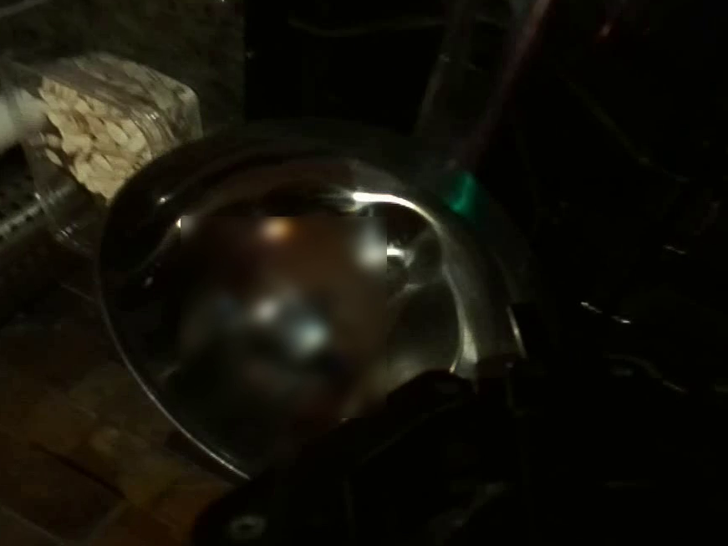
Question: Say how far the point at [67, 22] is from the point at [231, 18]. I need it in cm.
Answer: 15.8 cm

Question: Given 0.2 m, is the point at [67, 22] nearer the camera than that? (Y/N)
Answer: N

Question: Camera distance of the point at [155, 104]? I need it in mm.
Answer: 460 mm

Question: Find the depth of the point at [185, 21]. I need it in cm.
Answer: 43.4 cm

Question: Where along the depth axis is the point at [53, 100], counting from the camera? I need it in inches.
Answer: 19.1 in

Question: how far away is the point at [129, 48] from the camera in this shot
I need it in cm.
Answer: 47.5 cm

